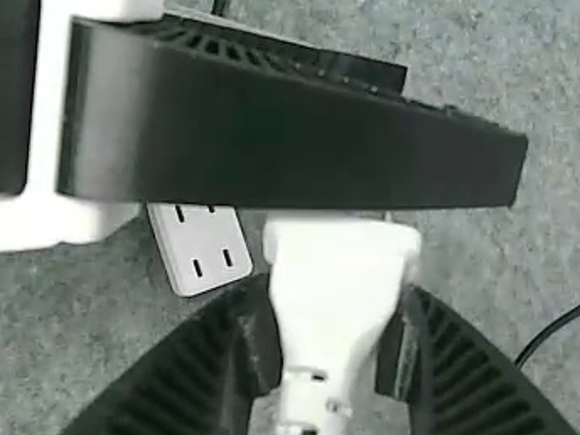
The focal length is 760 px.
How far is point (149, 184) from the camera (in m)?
0.112
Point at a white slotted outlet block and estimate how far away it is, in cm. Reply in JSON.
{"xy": [201, 238], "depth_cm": 29.1}
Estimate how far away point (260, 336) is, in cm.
11.4
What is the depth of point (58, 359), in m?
0.285
